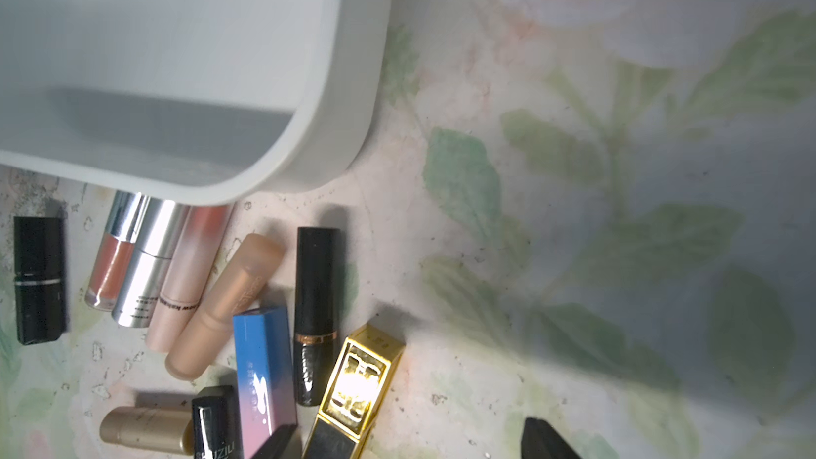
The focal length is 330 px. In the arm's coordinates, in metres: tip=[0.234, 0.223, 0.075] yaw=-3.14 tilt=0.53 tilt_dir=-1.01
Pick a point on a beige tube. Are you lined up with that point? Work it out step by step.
Beige tube: at (252, 267)
Where the gripper would land: (446, 359)
Offset right in the image ≈ -0.095 m
Offset up in the image ≈ 0.038 m
Image right, in the arm's axes = (cos(yaw), sin(yaw)) = (cos(-3.14), sin(-3.14)) = (-1.000, -0.002)
Image up, in the arm's axes = (-sin(yaw), cos(yaw)) = (0.002, -1.000)
Move = offset right × image right + offset up × image up = -0.095 × (-1.000, -0.002) + 0.038 × (0.002, -1.000) = (0.095, -0.038) m
New position = tip + move = (0.234, 0.223) + (0.095, -0.038) = (0.329, 0.185) m
Distance to move = √(0.095² + (-0.038)²) = 0.102 m
Lined up (within 0.02 m)? 0.102 ≥ 0.02, so no
